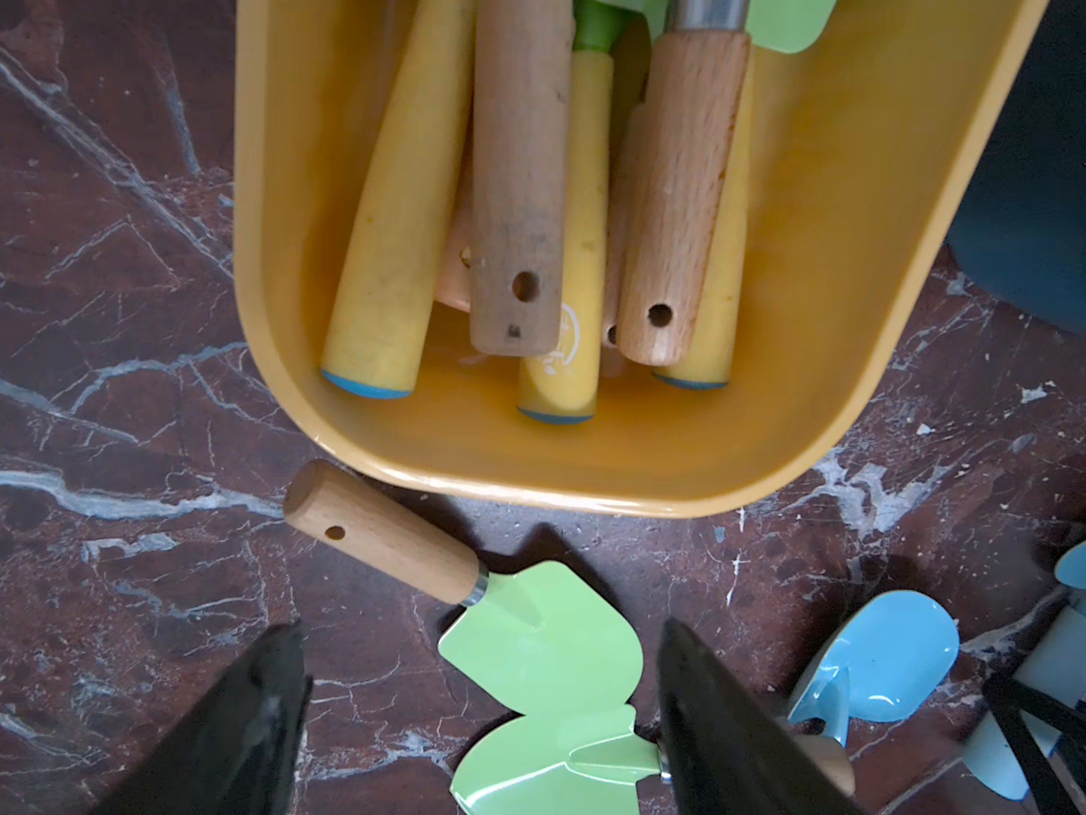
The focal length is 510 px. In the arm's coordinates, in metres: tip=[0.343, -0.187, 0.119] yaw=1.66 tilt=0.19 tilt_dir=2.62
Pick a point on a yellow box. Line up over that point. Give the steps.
Yellow box: at (850, 305)
Spot straight below the gripper: (446, 411)
Offset right in the image ≈ 0.111 m
Offset up in the image ≈ 0.048 m
Image right, in the arm's axes = (cos(yaw), sin(yaw)) = (cos(1.66), sin(1.66)) = (-0.089, 0.996)
Image up, in the arm's axes = (-sin(yaw), cos(yaw)) = (-0.996, -0.089)
Move = offset right * image right + offset up * image up = 0.111 * (-0.089, 0.996) + 0.048 * (-0.996, -0.089) = (-0.058, 0.106) m
Goal = tip + move = (0.343, -0.187) + (-0.058, 0.106) = (0.285, -0.081) m
Length of the move = sqrt((-0.058)^2 + 0.106^2) = 0.121 m
Lined up already (within 0.02 m)? 0.121 >= 0.02, so no
